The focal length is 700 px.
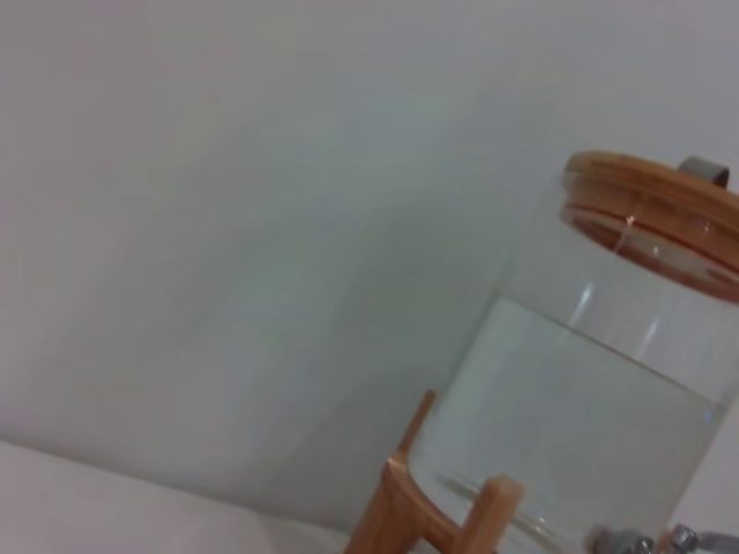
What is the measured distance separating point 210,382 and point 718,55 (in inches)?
17.41

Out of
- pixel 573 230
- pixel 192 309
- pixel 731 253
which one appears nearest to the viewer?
pixel 731 253

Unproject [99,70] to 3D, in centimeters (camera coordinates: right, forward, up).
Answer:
(-15.1, 40.8, 12.1)

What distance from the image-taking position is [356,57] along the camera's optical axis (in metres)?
0.449

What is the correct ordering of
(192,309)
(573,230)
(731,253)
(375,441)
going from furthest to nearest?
1. (375,441)
2. (192,309)
3. (573,230)
4. (731,253)

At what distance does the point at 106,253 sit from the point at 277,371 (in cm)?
13.6

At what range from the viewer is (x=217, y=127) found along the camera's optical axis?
1.426 feet

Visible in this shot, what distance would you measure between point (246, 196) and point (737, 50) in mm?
387

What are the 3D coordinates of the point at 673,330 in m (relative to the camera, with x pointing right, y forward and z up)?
(0.164, 0.374, -0.027)

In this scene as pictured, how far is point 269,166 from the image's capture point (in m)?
0.449

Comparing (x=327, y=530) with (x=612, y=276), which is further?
(x=327, y=530)

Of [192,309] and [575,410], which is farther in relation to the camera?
[192,309]

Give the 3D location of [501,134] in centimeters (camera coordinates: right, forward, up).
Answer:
(9.7, 49.2, 10.2)

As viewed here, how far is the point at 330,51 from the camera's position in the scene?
1.456 feet

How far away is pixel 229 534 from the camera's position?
1.522 feet

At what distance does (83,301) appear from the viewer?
0.437 m

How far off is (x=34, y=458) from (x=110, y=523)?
0.070 m

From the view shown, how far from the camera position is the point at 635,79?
0.514 metres

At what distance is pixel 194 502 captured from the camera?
48.1 centimetres

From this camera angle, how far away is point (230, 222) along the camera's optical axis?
451 mm

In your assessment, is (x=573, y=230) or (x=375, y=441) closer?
(x=573, y=230)

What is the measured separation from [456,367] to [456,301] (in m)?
0.105

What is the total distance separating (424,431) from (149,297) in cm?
19.1
